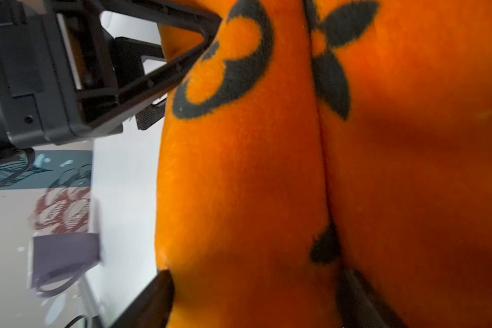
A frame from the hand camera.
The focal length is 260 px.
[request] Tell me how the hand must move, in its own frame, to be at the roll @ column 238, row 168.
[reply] 0.7 centimetres to the left / 3.7 centimetres up / 1.5 centimetres forward
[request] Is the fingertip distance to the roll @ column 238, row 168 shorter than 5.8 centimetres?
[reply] Yes
